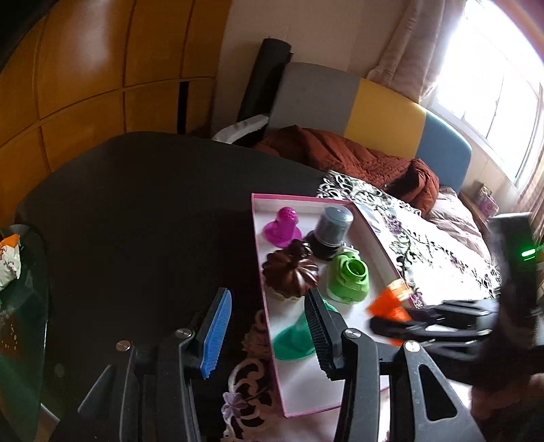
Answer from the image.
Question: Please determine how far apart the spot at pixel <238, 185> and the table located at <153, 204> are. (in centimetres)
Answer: about 16cm

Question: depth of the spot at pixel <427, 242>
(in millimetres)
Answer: about 391mm

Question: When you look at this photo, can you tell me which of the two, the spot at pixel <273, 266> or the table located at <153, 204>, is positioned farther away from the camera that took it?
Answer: the table located at <153, 204>

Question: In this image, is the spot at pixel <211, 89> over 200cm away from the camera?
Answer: no

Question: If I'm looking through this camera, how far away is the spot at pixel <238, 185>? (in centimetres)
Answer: about 39cm

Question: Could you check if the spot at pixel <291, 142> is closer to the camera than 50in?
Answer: yes

